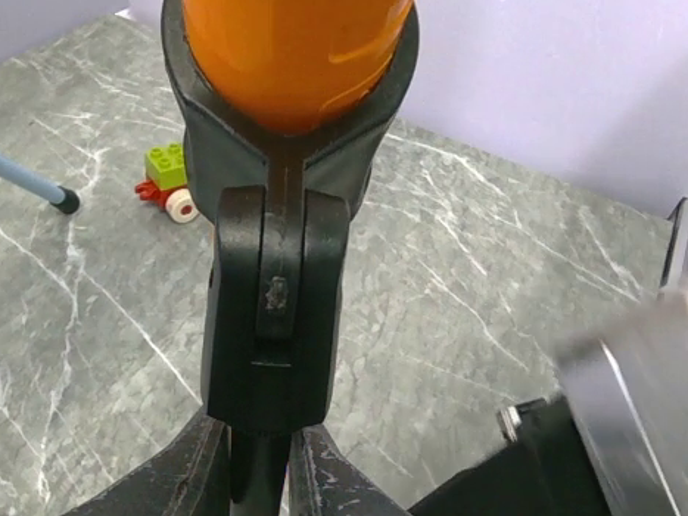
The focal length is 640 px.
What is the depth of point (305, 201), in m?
0.095
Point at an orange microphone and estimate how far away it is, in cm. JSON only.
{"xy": [290, 40], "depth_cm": 8.6}
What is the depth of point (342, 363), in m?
0.462
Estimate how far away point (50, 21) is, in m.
0.729
